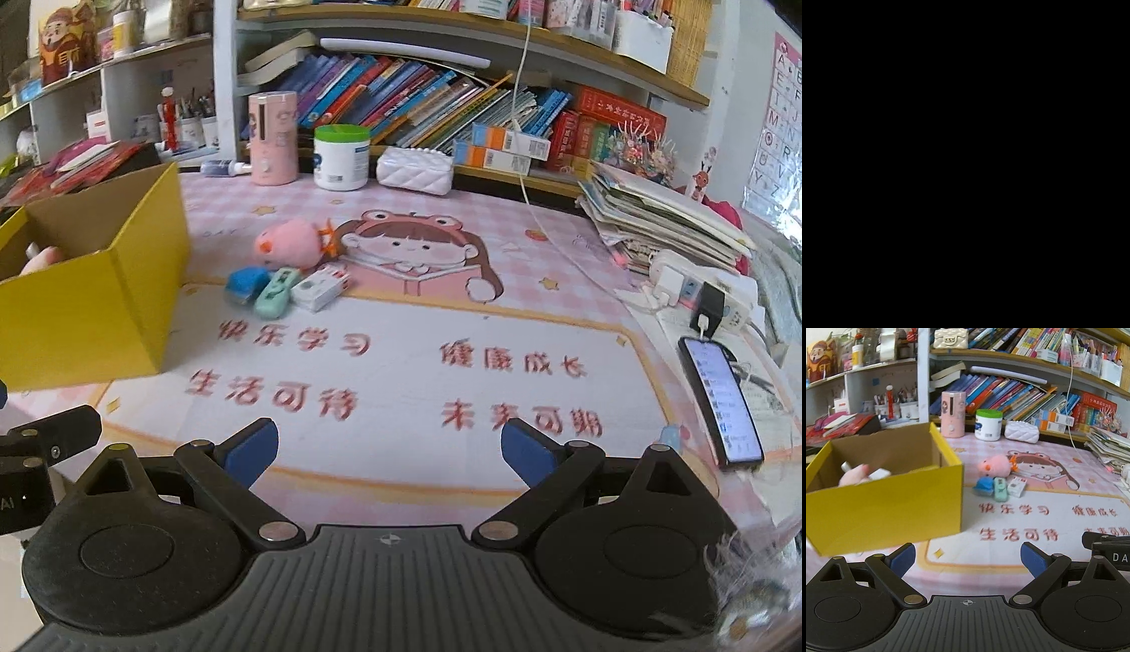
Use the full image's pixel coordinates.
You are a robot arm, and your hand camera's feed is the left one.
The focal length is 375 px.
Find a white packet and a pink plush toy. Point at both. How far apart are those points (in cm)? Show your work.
White packet: at (322, 288), depth ≈ 35.0 cm
Pink plush toy: at (288, 244), depth ≈ 36.8 cm
Gap across the image ≈ 6.3 cm
Depth gap = 36.8 − 35.0 = 1.8 cm
Straight-line distance = √(gap across the image² + depth gap²) = √(6.3² + 1.8²) = 6.6 cm
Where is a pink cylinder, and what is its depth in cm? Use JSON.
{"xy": [273, 139], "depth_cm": 54.4}
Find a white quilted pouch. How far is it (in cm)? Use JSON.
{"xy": [414, 171], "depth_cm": 56.9}
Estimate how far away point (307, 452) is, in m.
0.24
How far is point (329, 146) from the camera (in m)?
0.54
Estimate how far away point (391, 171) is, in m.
0.58
